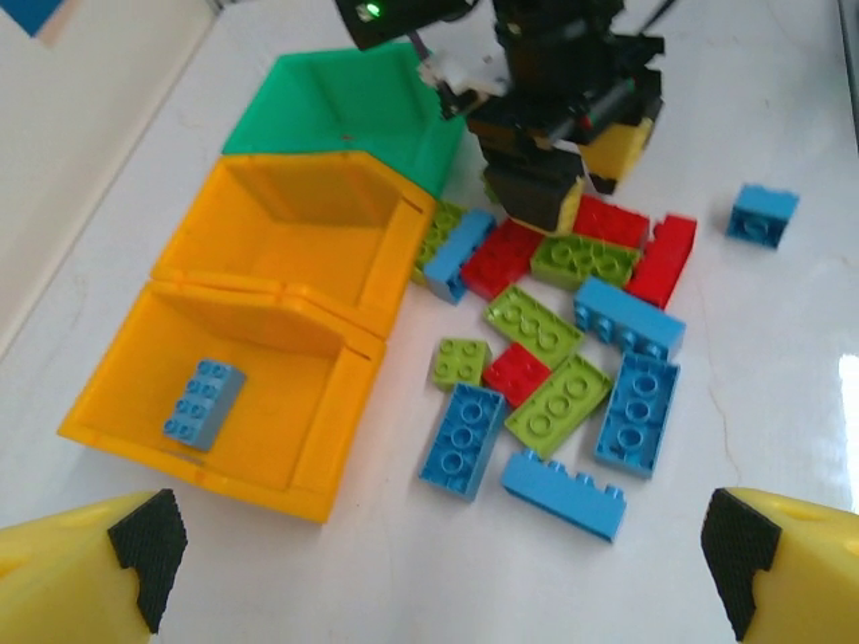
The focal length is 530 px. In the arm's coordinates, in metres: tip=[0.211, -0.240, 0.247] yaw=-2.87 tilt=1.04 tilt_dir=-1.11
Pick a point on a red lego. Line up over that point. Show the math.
Red lego: at (517, 372)
Where the gripper would land: (569, 605)
Offset right in the picture ≈ -0.011 m
Offset up in the picture ≈ 0.128 m
Picture right, in the arm's axes = (cos(yaw), sin(yaw)) = (cos(-2.87), sin(-2.87)) = (-0.963, -0.268)
Picture up, in the arm's axes = (-sin(yaw), cos(yaw)) = (0.268, -0.963)
Move = offset right × picture right + offset up × picture up = -0.011 × (-0.963, -0.268) + 0.128 × (0.268, -0.963) = (0.045, -0.120) m
New position = tip + move = (0.211, -0.240) + (0.045, -0.120) = (0.256, -0.360) m
Length of the move = √(0.045² + (-0.120)²) = 0.128 m
Lined up already (within 0.02 m)? 0.128 ≥ 0.02, so no
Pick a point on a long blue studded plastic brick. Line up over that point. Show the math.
Long blue studded plastic brick: at (622, 321)
Where the gripper would land: (569, 605)
Offset right in the picture ≈ 0.054 m
Offset up in the picture ≈ 0.145 m
Picture right, in the arm's axes = (cos(yaw), sin(yaw)) = (cos(-2.87), sin(-2.87)) = (-0.963, -0.268)
Picture up, in the arm's axes = (-sin(yaw), cos(yaw)) = (0.268, -0.963)
Move = offset right × picture right + offset up × picture up = 0.054 × (-0.963, -0.268) + 0.145 × (0.268, -0.963) = (-0.013, -0.154) m
New position = tip + move = (0.211, -0.240) + (-0.013, -0.154) = (0.198, -0.394) m
Length of the move = √((-0.013)² + (-0.154)²) = 0.155 m
Lined up already (within 0.02 m)? 0.155 ≥ 0.02, so no
